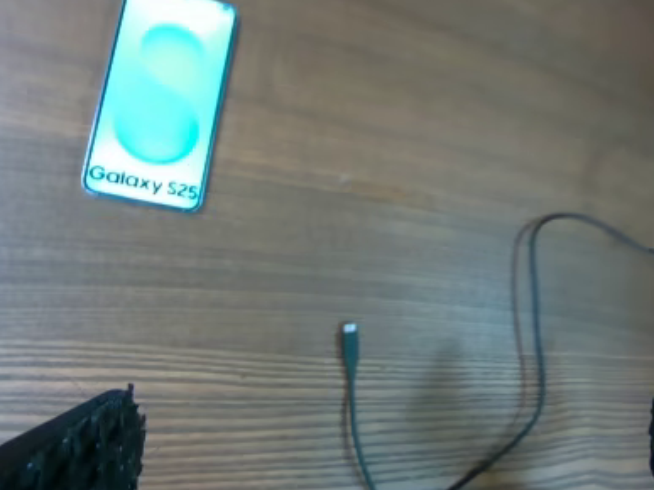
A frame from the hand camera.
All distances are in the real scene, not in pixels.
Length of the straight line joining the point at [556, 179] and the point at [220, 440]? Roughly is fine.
371 mm

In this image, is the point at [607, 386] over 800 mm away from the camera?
Nope

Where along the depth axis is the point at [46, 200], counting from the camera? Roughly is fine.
351 mm

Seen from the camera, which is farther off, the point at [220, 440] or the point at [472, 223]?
The point at [472, 223]

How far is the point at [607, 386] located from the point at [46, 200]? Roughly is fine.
508 mm

